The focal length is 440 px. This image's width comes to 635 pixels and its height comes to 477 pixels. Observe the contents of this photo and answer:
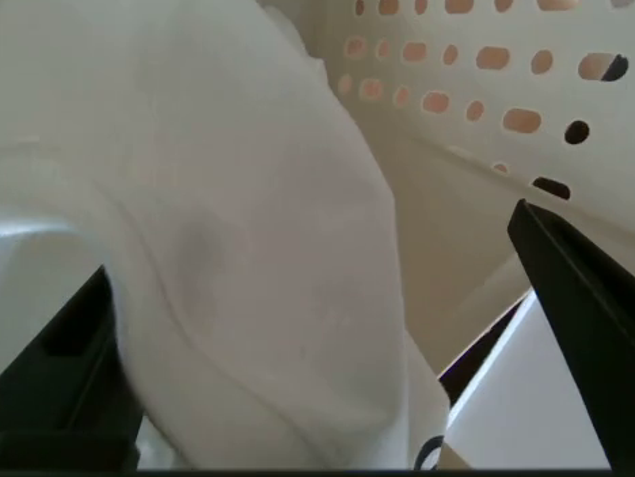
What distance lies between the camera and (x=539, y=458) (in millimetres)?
530

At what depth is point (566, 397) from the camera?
539 millimetres

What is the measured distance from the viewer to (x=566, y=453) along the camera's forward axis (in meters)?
0.513

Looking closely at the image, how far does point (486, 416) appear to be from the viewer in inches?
23.57

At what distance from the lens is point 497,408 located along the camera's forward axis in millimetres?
593
